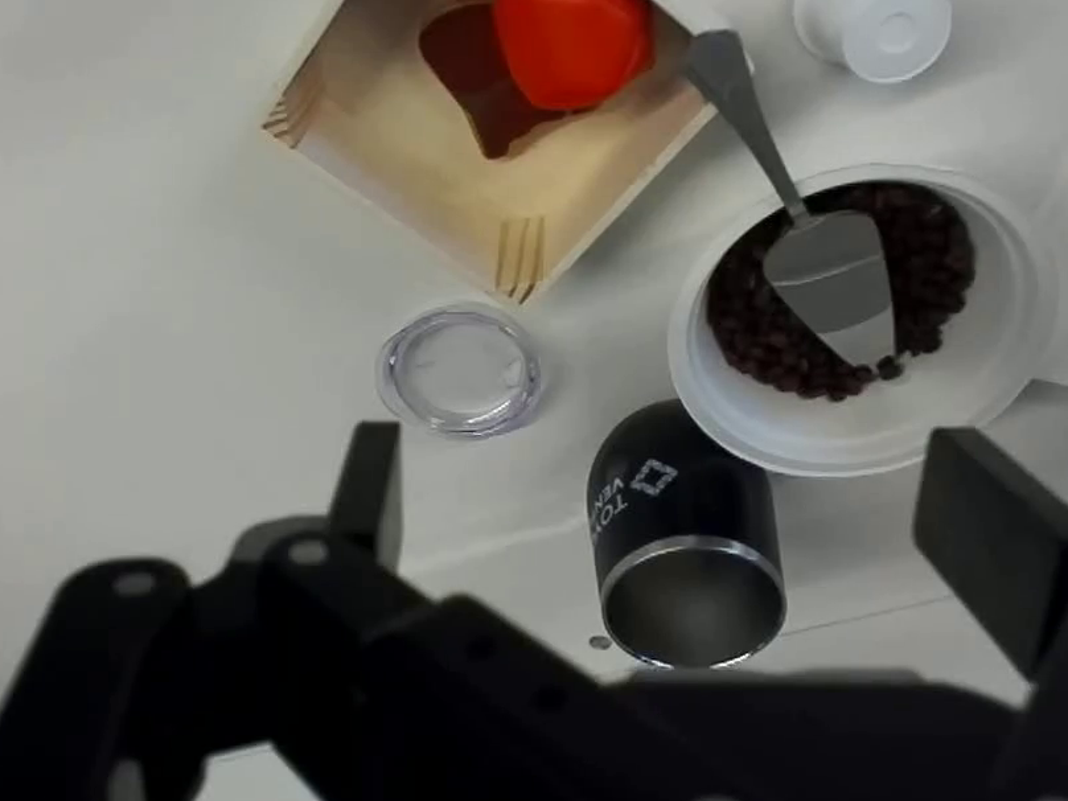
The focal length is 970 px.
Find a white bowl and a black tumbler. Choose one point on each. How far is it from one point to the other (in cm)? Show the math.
White bowl: at (997, 358), depth ≈ 42.3 cm
Black tumbler: at (680, 468), depth ≈ 43.8 cm
Offset in the image plane ≈ 14.4 cm
Depth offset = 43.8 − 42.3 = 1.5 cm
Total distance = √(offset in the image plane² + depth offset²) = √(14.4² + 1.5²) = 14.5 cm
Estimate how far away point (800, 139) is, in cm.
41.5
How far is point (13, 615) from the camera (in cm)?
62.9
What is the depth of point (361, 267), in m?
0.46
